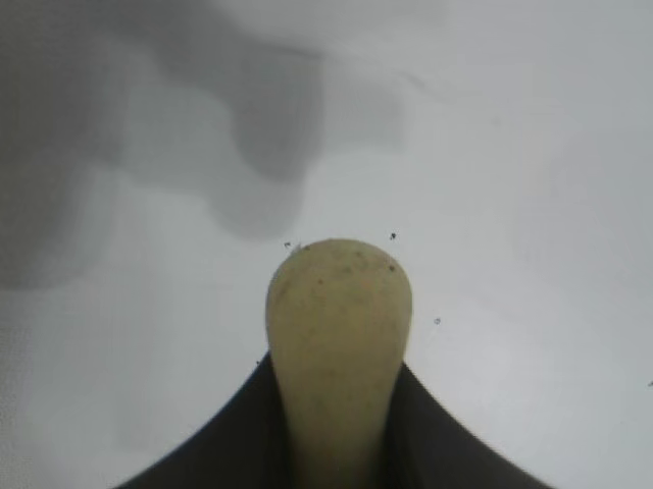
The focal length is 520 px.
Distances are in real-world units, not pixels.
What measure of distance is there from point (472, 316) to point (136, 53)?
0.636ft

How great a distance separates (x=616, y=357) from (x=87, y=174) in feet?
0.853

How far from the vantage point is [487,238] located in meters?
0.241

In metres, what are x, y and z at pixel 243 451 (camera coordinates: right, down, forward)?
(-0.012, 0.030, 0.072)

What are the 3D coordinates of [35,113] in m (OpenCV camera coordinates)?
(-0.133, -0.054, 0.239)

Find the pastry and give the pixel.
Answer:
(338, 335)

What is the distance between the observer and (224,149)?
238 mm

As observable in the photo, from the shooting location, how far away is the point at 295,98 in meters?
0.234

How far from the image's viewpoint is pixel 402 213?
24.0 cm

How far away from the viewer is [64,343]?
0.255 metres

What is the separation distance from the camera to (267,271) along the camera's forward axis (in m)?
0.246

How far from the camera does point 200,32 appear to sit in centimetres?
23.1

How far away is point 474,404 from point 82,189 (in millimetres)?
211

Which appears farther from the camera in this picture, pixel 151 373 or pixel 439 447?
pixel 151 373

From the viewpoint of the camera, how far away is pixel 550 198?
0.238m

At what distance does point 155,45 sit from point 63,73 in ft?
0.143

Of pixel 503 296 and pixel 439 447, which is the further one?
pixel 503 296
